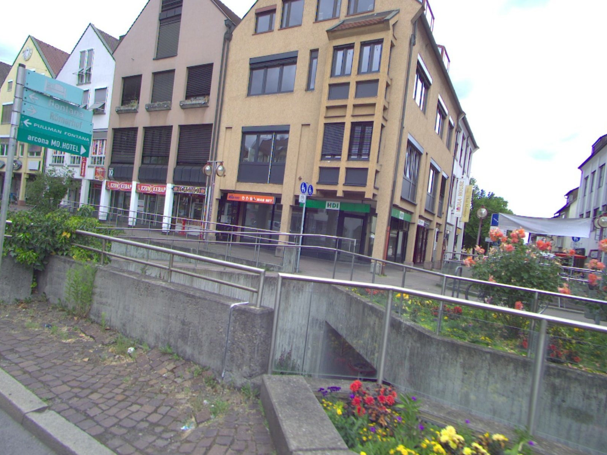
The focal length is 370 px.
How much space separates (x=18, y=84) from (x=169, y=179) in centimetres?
1872

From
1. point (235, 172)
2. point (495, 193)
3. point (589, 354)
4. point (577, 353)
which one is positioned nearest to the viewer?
point (577, 353)

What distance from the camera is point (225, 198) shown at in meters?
23.3

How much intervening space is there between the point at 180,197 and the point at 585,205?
111 feet

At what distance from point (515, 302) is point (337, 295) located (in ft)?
13.9

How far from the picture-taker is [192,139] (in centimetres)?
2192

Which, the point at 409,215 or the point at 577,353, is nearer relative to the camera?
the point at 577,353

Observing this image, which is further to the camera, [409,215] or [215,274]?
[409,215]

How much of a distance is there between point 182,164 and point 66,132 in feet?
61.3

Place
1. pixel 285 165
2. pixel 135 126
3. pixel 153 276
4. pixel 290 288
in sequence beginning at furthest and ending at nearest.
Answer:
pixel 135 126, pixel 285 165, pixel 153 276, pixel 290 288

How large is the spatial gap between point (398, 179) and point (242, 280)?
8.55 meters

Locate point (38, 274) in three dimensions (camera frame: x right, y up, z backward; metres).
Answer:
(-3.59, -0.61, -5.04)

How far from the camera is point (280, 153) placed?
2239 centimetres

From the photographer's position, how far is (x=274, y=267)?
1428 centimetres

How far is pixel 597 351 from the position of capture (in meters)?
5.52

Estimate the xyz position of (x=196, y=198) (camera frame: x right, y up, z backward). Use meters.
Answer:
(-7.79, 1.98, -27.27)

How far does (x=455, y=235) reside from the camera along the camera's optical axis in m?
31.0

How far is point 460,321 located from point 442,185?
19903 mm

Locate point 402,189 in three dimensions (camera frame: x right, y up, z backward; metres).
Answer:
(4.63, 1.71, -17.55)

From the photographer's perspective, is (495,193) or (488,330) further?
(495,193)

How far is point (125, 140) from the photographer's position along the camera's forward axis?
25.2m

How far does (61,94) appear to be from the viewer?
15.6 ft

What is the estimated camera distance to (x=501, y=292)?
607cm
